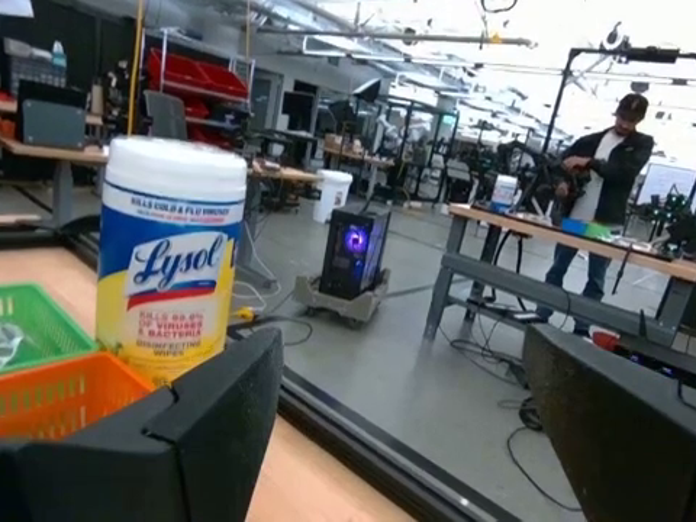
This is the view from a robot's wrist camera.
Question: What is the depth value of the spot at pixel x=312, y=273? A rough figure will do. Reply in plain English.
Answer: The distance between the lens and the spot at pixel x=312, y=273 is 11 feet.

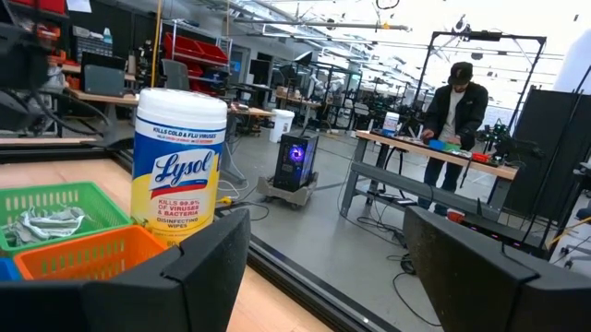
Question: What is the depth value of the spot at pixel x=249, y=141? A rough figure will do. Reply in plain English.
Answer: The distance between the lens and the spot at pixel x=249, y=141 is 15 feet.

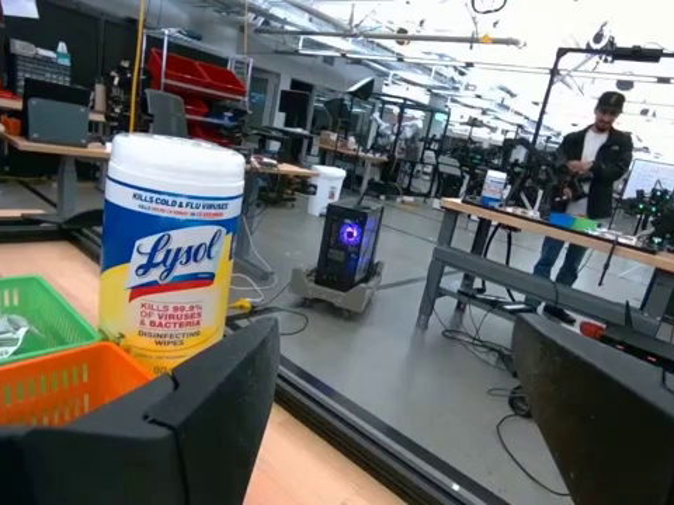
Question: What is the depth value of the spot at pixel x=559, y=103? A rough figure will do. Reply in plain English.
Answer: The distance between the lens and the spot at pixel x=559, y=103 is 12 feet.

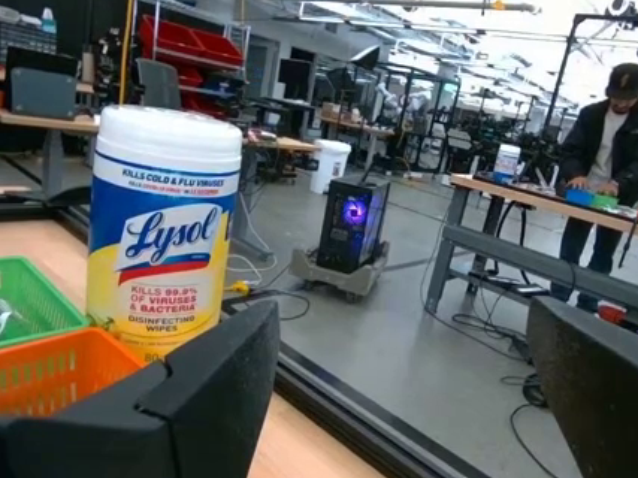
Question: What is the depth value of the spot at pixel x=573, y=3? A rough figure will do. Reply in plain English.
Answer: The distance between the lens and the spot at pixel x=573, y=3 is 14 feet.

